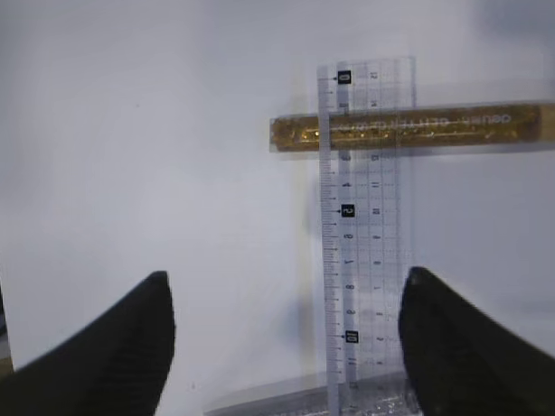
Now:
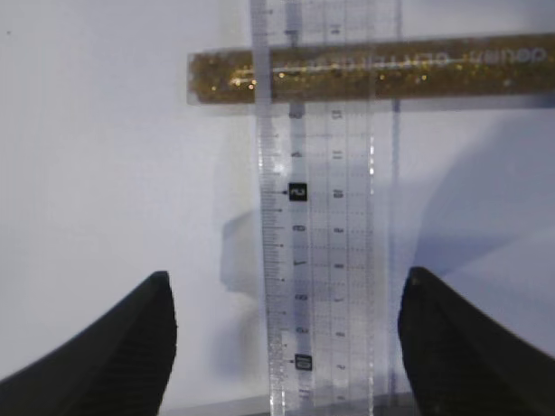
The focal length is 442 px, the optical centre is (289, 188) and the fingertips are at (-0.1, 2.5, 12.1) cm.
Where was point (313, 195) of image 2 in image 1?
[358, 212]
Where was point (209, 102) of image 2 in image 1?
[285, 150]
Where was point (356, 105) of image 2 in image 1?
[387, 151]
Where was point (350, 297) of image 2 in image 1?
[385, 285]
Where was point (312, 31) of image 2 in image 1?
[358, 104]
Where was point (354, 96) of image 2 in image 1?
[386, 145]
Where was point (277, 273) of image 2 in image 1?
[333, 270]
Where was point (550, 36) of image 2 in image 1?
[513, 106]
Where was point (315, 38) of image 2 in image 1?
[360, 108]
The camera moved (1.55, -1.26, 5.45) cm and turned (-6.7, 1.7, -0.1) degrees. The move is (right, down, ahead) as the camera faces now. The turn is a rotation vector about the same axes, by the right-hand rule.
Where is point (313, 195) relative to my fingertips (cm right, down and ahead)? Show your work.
In image 1: (358, 212)
Lens distortion: small
Without the rotation = (358, 212) rotated by (6.7, -1.7, 0.1) degrees = (345, 160)
Shift in y = 160 − 195 = -35 px
Pixels from centre = 160 − 188 = -28 px
Depth = (focal length × move down − pixels from centre × move ahead) / shift = (442 × (-1.26) − (-28) × 5.45) / (-35) = (-556.92 − (-152.6)) / (-35) = -404.32 / (-35) = 11.6 cm
Right of the camera = (x − centre x) × depth / focal length = (313 − 289) × 11.6 / 442 = 0.6 cm
Down from the camera = (y − centre y) × depth / focal length = (195 − 188) × 11.6 / 442 = 0.2 cm
From the fingertips = (right, down, depth) − fingertips = (0.6, 0.2, 11.6) − (-0.1, 2.5, 12.1) = (0.7, -2.3, -0.5) cm
Between the fingers? no
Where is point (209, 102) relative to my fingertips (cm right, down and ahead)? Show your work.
In image 1: (285, 150)
Lens distortion: small
Without the rotation = (285, 150) rotated by (6.7, -1.7, 0.1) degrees = (272, 97)
Shift in x = 272 − 209 = 63 px
Pixels from centre = 272 − 289 = -17 px
Depth = (focal length × move right − pixels from centre × move ahead) / shift = (442 × 1.55 − (-17) × 5.45) / 63 = (685.1 − (-92.65)) / 63 = 777.75 / 63 = 12.3 cm
Right of the camera = (x − centre x) × depth / focal length = (209 − 289) × 12.3 / 442 = -2.2 cm
Down from the camera = (y − centre y) × depth / focal length = (102 − 188) × 12.3 / 442 = -2.4 cm
From the fingertips = (right, down, depth) − fingertips = (-2.2, -2.4, 12.3) − (-0.1, 2.5, 12.1) = (-2.1, -4.9, 0.2) cm
Between the fingers? no
